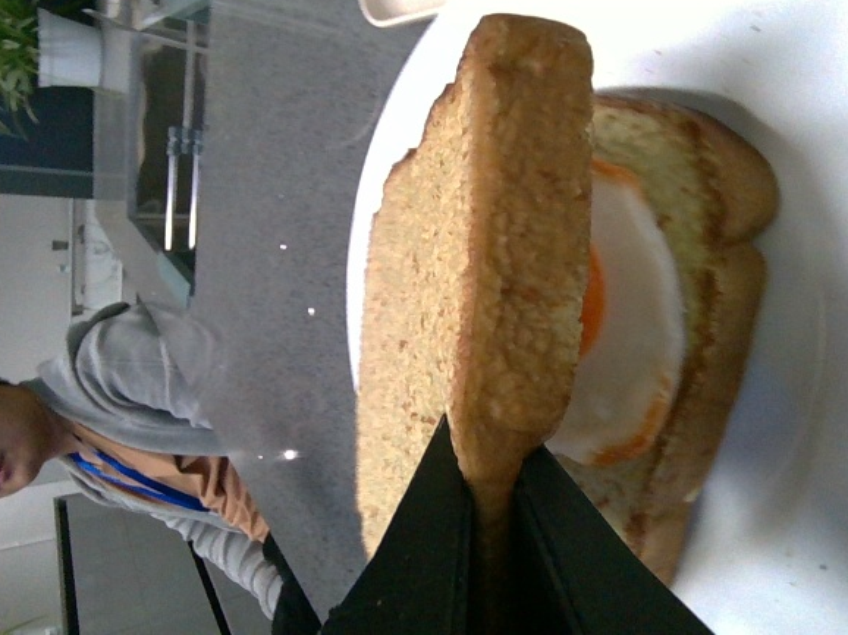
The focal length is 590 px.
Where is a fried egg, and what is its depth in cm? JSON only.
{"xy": [631, 316], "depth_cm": 13.2}
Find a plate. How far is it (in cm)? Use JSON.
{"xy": [748, 27], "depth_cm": 12.4}
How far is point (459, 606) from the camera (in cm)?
6.0
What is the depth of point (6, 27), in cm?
122.0
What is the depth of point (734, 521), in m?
0.13
